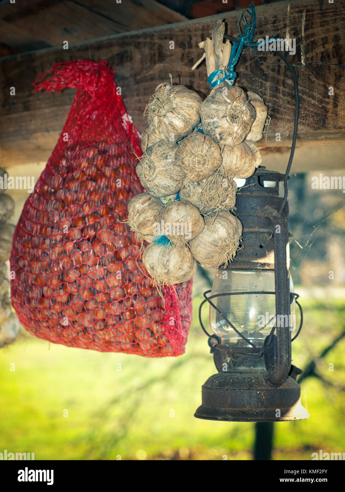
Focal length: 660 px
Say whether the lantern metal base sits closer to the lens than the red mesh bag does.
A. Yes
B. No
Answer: A
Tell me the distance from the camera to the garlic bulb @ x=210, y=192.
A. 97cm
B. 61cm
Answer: B
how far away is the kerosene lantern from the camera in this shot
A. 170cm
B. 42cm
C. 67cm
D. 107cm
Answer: C
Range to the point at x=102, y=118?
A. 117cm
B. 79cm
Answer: B
